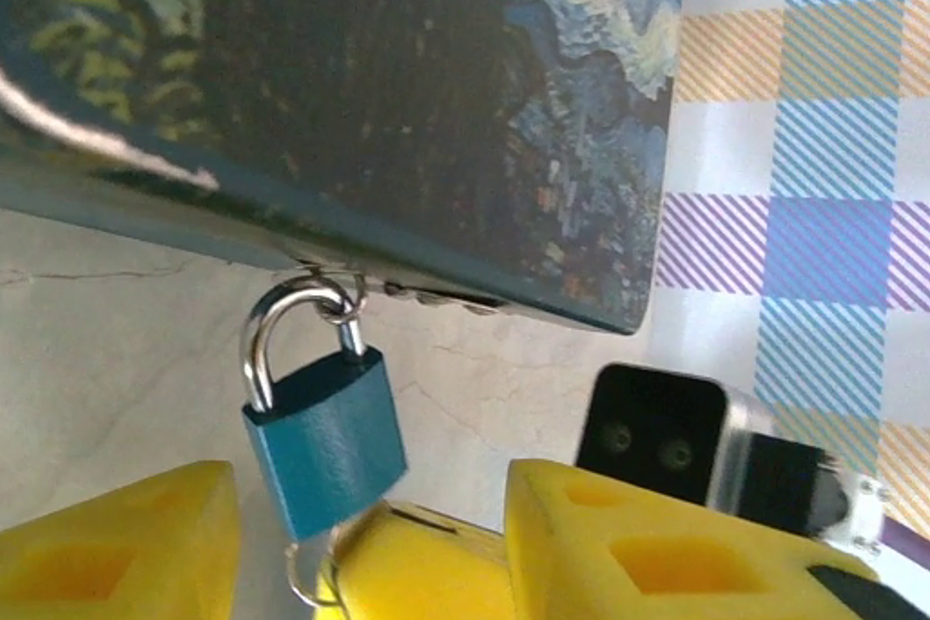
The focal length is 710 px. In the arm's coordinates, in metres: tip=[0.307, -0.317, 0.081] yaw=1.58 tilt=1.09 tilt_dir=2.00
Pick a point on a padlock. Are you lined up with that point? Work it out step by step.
Padlock: pixel (325, 437)
Going straight down, the gripper lands at: (67, 420)
Error right in the picture ≈ 0.012 m
Error up in the picture ≈ 0.002 m
Picture right, in the arm's axes = (cos(yaw), sin(yaw)) = (cos(1.58), sin(1.58)) = (-0.009, 1.000)
Picture up, in the arm's axes = (-sin(yaw), cos(yaw)) = (-1.000, -0.009)
Move = error right · picture right + error up · picture up = 0.012 · (-0.009, 1.000) + 0.002 · (-1.000, -0.009) = (-0.002, 0.012) m
New position = tip + move = (0.307, -0.317) + (-0.002, 0.012) = (0.305, -0.305) m
Length of the move = √((-0.002)² + 0.012²) = 0.012 m
Lined up (within 0.02 m)? 0.012 < 0.02, so yes
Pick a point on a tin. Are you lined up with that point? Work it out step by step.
Tin: pixel (394, 29)
Going straight down, the gripper lands at: (67, 420)
Error right in the picture ≈ -0.023 m, after correcting for the viewing angle (in raw pixels, the point is right of the landing spot)
Error up in the picture ≈ 0.055 m
Picture right, in the arm's axes = (cos(yaw), sin(yaw)) = (cos(1.58), sin(1.58)) = (-0.009, 1.000)
Picture up, in the arm's axes = (-sin(yaw), cos(yaw)) = (-1.000, -0.009)
Move = error right · picture right + error up · picture up = -0.023 · (-0.009, 1.000) + 0.055 · (-1.000, -0.009) = (-0.055, -0.023) m
New position = tip + move = (0.307, -0.317) + (-0.055, -0.023) = (0.252, -0.340) m
Length of the move = √((-0.055)² + (-0.023)²) = 0.060 m
Lined up (within 0.02 m)? 0.060 ≥ 0.02, so no
